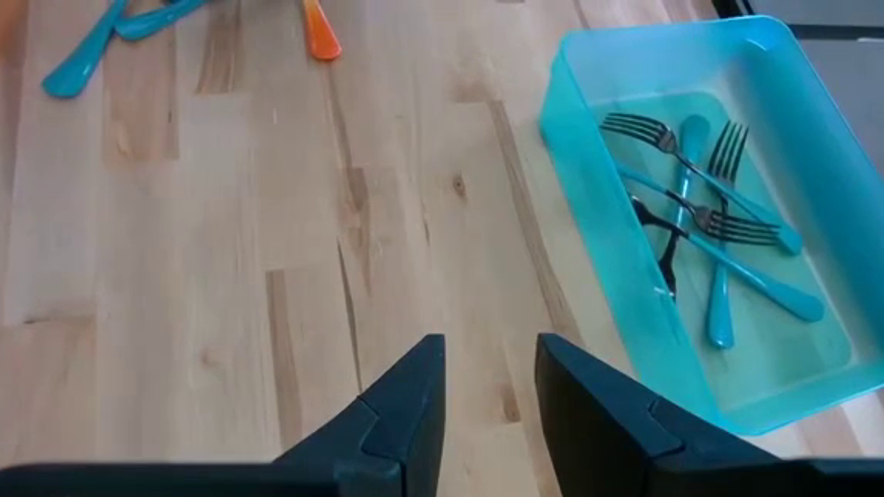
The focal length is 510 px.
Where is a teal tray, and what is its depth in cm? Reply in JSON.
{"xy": [725, 68], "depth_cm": 39.3}
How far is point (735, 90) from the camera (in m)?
0.401
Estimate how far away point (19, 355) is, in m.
0.253
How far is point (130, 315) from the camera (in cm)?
26.9
